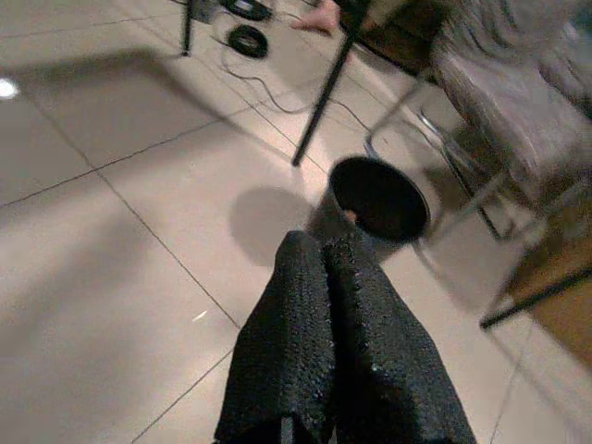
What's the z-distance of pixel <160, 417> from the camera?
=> 71.1 cm.
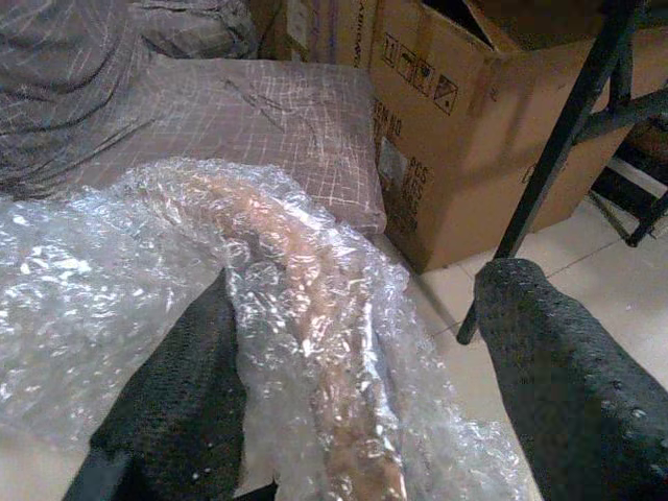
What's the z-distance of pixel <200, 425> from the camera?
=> 6.4 cm.
